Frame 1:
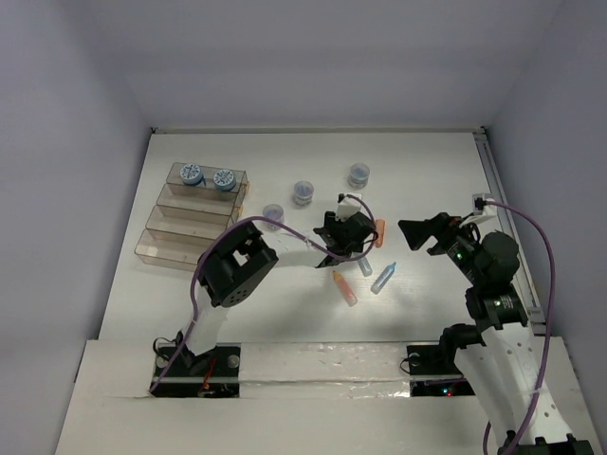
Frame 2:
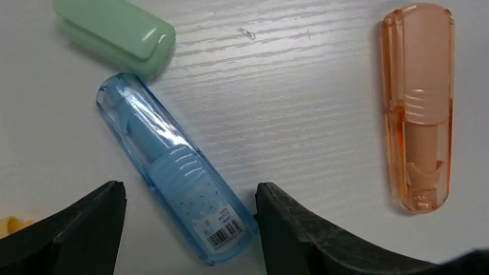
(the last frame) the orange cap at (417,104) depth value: 0.15 m.
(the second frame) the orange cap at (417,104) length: 0.08 m.
